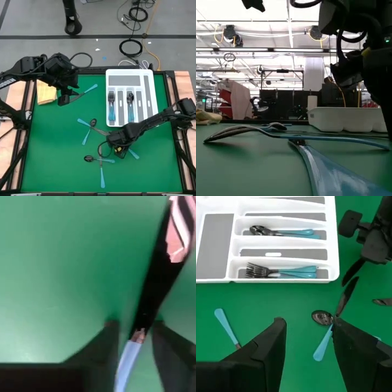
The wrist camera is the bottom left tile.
(1) From where the camera stands, is the knife located at [159, 277] or the blue handle located at [127, 359] closer?
A. the knife
B. the blue handle
Solution: A
(2) From where the camera stands, is the surface at [21, 341] or the surface at [107, 305] closer?
A. the surface at [107, 305]
B. the surface at [21, 341]
Solution: A
(3) From where the camera stands, is the surface at [16, 271] or the surface at [194, 226] closer?
A. the surface at [16, 271]
B. the surface at [194, 226]
Solution: B
(4) From where the camera stands, is the surface at [62, 204] or the surface at [1, 348] closer?
A. the surface at [62, 204]
B. the surface at [1, 348]
Solution: A
(5) How far does the surface at [24, 348] lie from the point of view of this shot?
A. 9 inches
B. 5 inches
Solution: B
(6) Measure the straight-line distance from the blue handle located at [127, 359] to the knife located at [159, 277]. I need it in inches. A rough figure will do.
Solution: 2 inches
